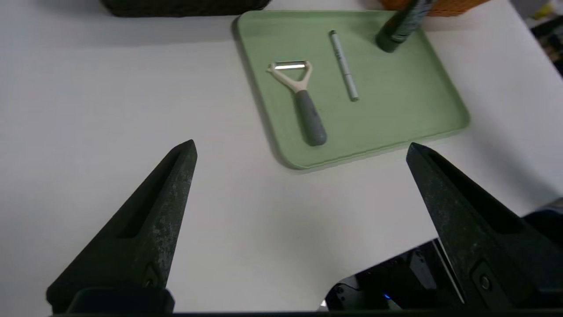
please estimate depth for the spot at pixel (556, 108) about 24.5 inches
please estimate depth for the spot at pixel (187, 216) about 12.5 inches
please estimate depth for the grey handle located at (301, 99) about 15.9 inches
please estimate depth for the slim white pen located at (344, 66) about 18.3 inches
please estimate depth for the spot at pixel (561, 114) about 24.4 inches
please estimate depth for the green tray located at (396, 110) about 18.5 inches
